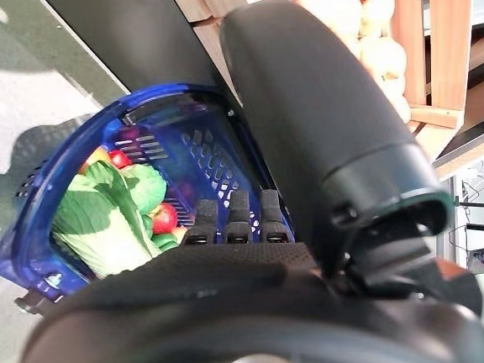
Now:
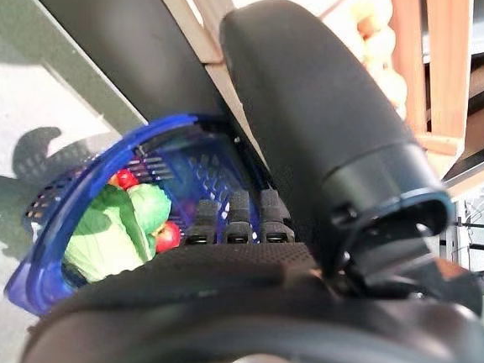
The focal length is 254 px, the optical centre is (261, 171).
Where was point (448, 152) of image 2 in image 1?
[447, 125]
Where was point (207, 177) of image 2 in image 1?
[202, 155]
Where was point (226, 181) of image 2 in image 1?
[221, 158]
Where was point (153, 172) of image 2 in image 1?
[146, 152]
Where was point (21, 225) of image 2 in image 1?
[13, 207]
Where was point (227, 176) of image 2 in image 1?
[222, 153]
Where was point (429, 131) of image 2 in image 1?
[429, 105]
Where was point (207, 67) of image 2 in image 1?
[195, 28]
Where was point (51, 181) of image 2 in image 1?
[41, 162]
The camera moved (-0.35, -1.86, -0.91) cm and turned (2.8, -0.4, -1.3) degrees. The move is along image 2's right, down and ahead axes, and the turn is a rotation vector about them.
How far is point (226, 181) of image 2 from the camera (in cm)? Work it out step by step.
Match in image 1: (221, 158)
Lens distortion: small
With the camera's turn undone = (221, 158) rotated by (-2.8, 0.4, 1.3) degrees = (223, 170)
Parallax in y = 170 - 181 = -11 px
Pixels from centre = 170 - 171 = -1 px
Depth = (focal length × move down - pixels from centre × move ahead) / parallax = (254 × (-1.86) - (-1) × (-0.91)) / (-11) = (-472.44 - 0.91) / (-11) = -473.35 / (-11) = 43.0 cm
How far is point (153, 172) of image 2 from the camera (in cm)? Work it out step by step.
Match in image 1: (146, 152)
Lens distortion: small
With the camera's turn undone = (146, 152) rotated by (-2.8, 0.4, 1.3) degrees = (149, 162)
Parallax in y = 162 - 172 = -10 px
Pixels from centre = 162 - 171 = -9 px
Depth = (focal length × move down - pixels from centre × move ahead) / parallax = (254 × (-1.86) - (-9) × (-0.91)) / (-10) = (-472.44 - 8.19) / (-10) = -480.63 / (-10) = 48.1 cm
